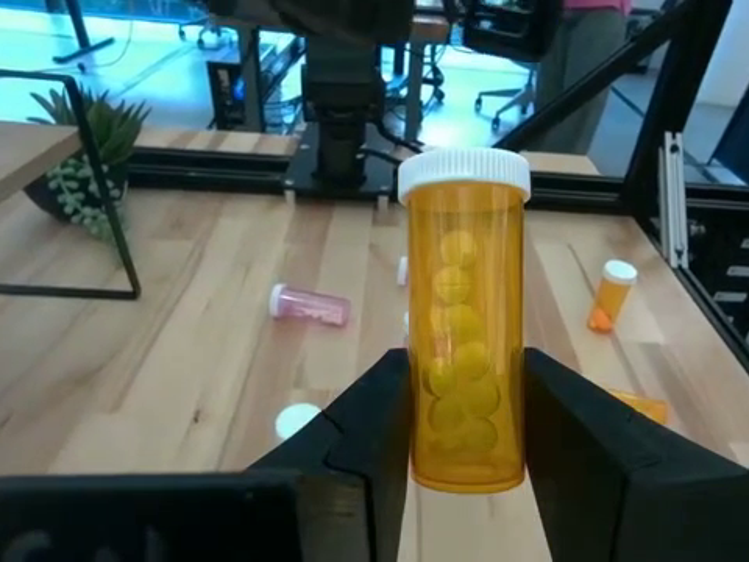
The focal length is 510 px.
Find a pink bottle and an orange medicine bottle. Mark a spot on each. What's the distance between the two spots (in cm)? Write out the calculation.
Pink bottle: pixel (303, 305), depth ≈ 41.4 cm
Orange medicine bottle: pixel (462, 184), depth ≈ 9.4 cm
Difference in the image plane ≈ 10.5 cm
Depth difference = 41.4 − 9.4 = 32.0 cm
Distance = √(difference in the image plane² + depth difference²) = √(10.5² + 32.0²) = 33.7 cm
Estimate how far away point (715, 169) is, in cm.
318.2
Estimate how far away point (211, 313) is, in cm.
42.0
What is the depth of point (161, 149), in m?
0.633
